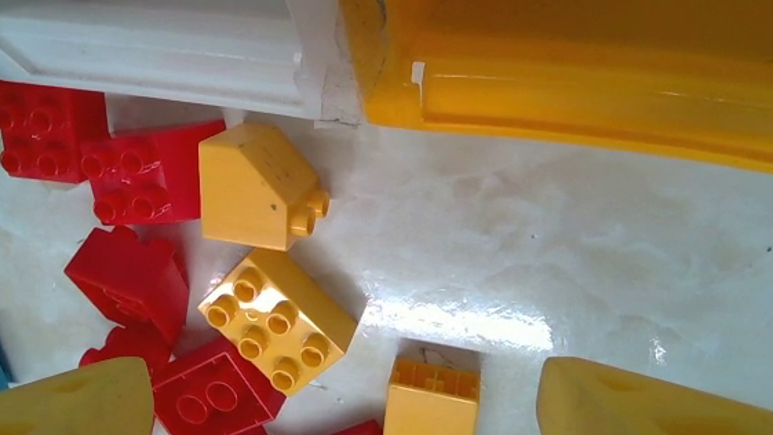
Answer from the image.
<question>In a top-to-bottom list of what's in the photo, would the smooth-faced yellow block near [431, 413] be placed ahead of the yellow lego near [269, 310]?
A: yes
B: no</question>
<answer>B</answer>
<question>To make the smooth-faced yellow block near [431, 413]'s bounding box enclose the yellow lego near [269, 310] as well, do you extend it on the right or left side?
A: left
B: right</question>
<answer>A</answer>
<question>To move the yellow lego near [269, 310] to the centre of the picture, should it be slid right or left?
A: right
B: left</question>
<answer>A</answer>
<question>In a y-up frame laid over the photo, is the y component of the offset vector from the smooth-faced yellow block near [431, 413] toward the yellow lego near [269, 310] positive or negative?
A: positive
B: negative</question>
<answer>A</answer>
